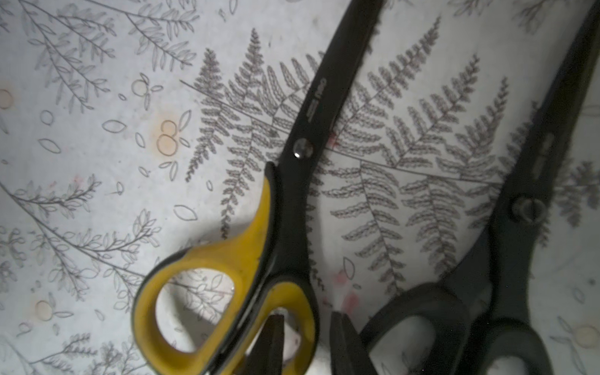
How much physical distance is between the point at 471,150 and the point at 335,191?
0.167ft

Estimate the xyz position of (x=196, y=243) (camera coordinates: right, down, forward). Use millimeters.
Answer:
(-43, 21, 108)

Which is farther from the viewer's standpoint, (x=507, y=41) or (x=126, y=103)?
(x=126, y=103)

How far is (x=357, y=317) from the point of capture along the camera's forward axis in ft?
0.33

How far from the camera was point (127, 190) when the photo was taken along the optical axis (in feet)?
0.36

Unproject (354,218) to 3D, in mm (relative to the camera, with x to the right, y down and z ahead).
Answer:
(21, 11, 98)

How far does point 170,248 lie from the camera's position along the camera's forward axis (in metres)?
0.11

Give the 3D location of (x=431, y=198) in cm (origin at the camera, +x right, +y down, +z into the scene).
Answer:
(4.9, 0.4, 9.4)

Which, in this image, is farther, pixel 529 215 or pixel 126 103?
pixel 126 103

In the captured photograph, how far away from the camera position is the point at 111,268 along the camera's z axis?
114 mm

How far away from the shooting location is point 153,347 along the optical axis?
10.1 centimetres

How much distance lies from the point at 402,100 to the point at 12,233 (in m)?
0.18

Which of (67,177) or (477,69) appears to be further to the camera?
(67,177)

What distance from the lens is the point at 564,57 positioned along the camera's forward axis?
8.4 cm

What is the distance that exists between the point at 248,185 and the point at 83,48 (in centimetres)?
8.7

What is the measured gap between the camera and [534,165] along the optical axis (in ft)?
0.28

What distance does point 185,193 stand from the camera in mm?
106

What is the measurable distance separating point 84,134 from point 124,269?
56 mm

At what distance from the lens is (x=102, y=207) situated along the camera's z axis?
11.2cm

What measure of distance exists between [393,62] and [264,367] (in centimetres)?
10.0

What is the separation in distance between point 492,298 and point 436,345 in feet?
0.09
